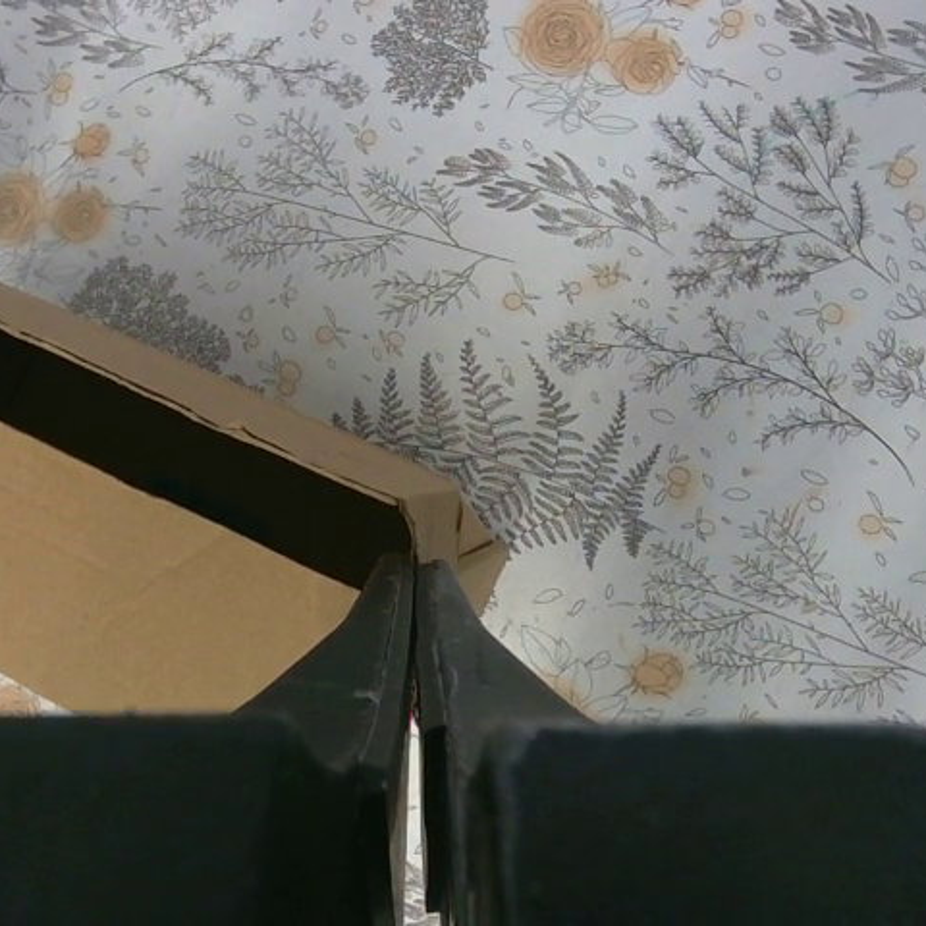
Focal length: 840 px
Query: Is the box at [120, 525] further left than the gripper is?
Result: Yes
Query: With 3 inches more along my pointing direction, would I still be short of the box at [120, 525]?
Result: No
